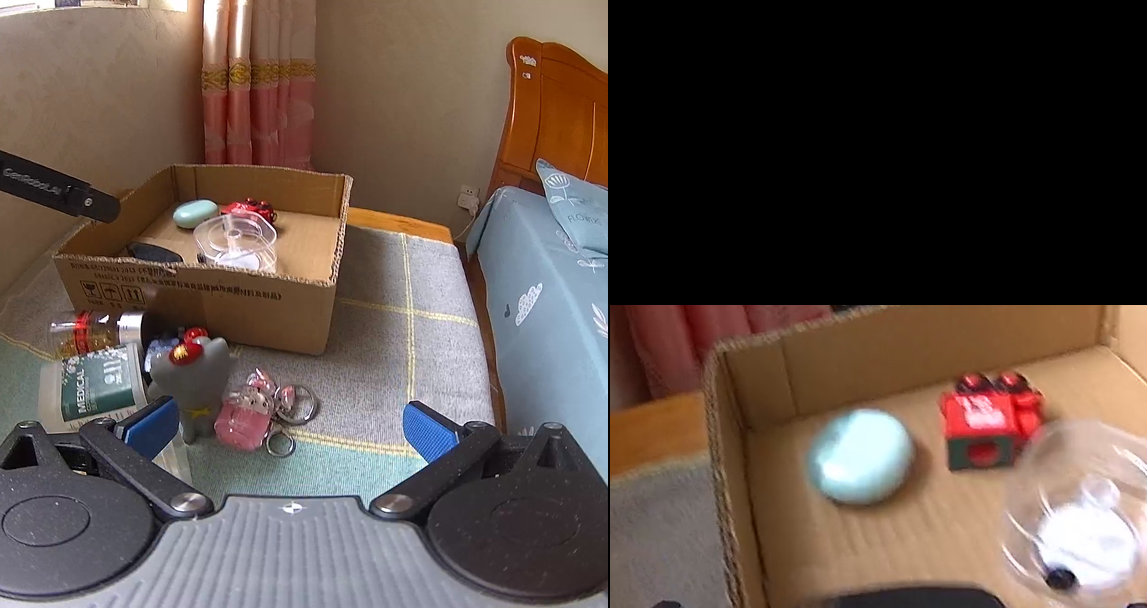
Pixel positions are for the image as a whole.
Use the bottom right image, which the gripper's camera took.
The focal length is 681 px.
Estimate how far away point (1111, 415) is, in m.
0.38
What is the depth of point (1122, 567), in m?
0.27
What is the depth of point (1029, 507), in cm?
28.0
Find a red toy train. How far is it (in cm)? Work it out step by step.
Location: (988, 419)
Edges: (942, 424), (1045, 416)
Size in pixels = sqrt((1045 - 942)^2 + (424 - 416)^2) = 103 px
True size: about 5.5 cm
Depth = focal length * true size / size in pixels = 681 * 5.5 / 103 = 36.4 cm
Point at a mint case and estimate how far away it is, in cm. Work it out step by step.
Location: (858, 455)
Edges: (806, 457), (914, 457)
Size in pixels = 914 - 806 = 108 px
True size: about 5.3 cm
Depth = focal length * true size / size in pixels = 681 * 5.3 / 108 = 33.4 cm
